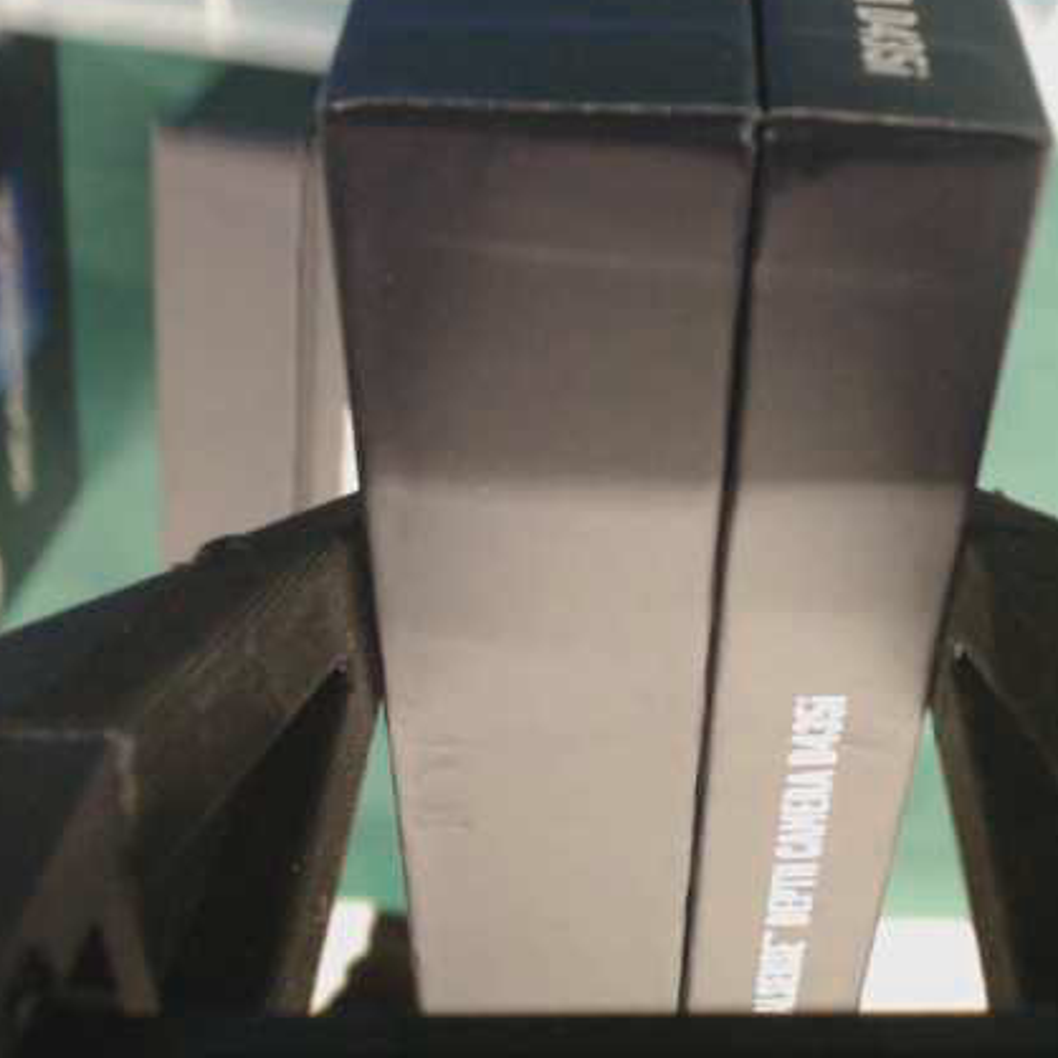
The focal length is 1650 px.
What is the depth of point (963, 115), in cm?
10.6
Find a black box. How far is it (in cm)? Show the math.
Position in the image: (672, 477)
Edges: (358, 429), (985, 429)
Span in the image = 985 − 358 = 627 px
Actual span ≈ 4.7 cm
Depth = focal length × actual span ÷ span in the image = 1650 × 4.7 ÷ 627 = 12.4 cm
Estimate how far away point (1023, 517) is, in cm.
13.9
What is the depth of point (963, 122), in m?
0.106
